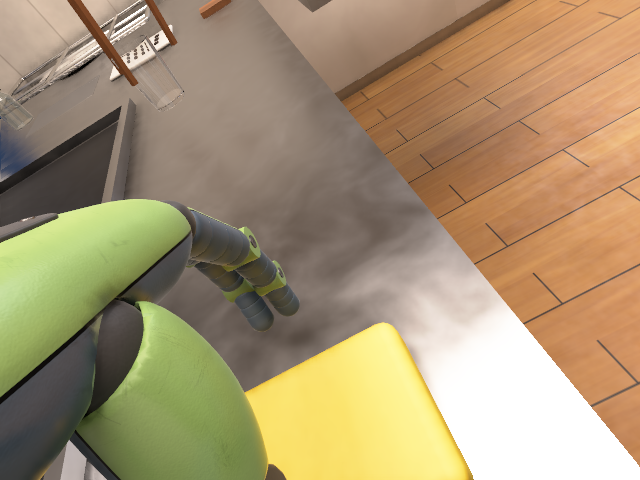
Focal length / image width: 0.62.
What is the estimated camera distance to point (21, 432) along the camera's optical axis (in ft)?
0.171

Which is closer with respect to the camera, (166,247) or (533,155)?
(166,247)

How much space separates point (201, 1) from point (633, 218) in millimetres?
1299

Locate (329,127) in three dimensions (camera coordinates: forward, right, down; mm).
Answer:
(382, 9, -107)

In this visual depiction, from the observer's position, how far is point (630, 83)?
144.4 cm

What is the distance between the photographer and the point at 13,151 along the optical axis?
2.804 feet

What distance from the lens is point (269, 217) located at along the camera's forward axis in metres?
0.335

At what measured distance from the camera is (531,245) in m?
1.221

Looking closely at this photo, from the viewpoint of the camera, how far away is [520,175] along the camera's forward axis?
1.400 m

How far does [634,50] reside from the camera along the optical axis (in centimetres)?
153.5

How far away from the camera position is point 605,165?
128.3 centimetres

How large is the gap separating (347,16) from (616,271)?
5.295 feet

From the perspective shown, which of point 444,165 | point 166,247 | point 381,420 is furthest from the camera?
point 444,165

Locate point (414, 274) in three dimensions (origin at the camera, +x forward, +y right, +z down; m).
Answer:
(0.241, 0.057, 0.021)

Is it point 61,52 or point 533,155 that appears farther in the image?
point 533,155

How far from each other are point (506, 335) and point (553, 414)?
0.039m

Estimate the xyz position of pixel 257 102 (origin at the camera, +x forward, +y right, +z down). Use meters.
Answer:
(0.485, -0.075, -0.166)

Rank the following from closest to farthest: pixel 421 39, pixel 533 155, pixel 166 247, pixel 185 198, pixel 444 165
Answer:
pixel 166 247 → pixel 185 198 → pixel 533 155 → pixel 444 165 → pixel 421 39

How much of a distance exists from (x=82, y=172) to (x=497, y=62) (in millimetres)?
1861

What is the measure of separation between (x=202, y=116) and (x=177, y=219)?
0.462 m

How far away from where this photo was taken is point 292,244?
30.3 cm

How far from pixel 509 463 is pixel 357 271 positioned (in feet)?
0.428

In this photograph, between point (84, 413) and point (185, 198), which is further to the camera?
point (185, 198)
